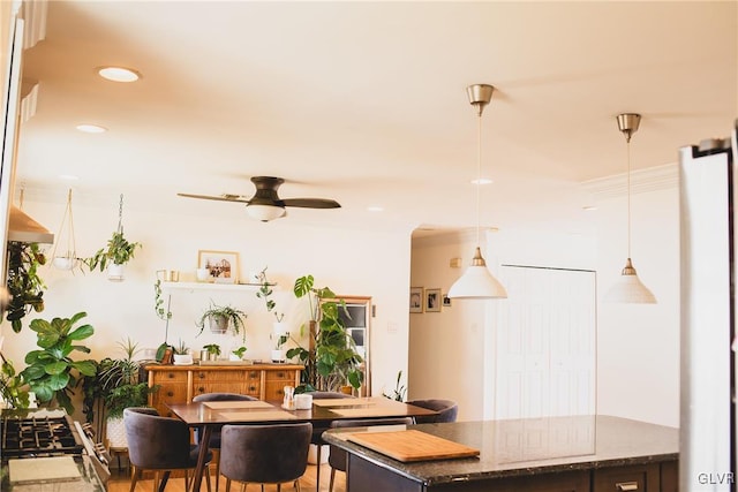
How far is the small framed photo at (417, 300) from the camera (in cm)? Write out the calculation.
Edge pixels: (417, 286), (416, 313)
True size ≈ 35.4 cm
Apparent size = √((417 - 416)² + (313 - 286)²) = 27 px
Focal length ≈ 720 px
Depth = focal length × true size / apparent size = 720 × 35.4 / 27 = 944.0 cm
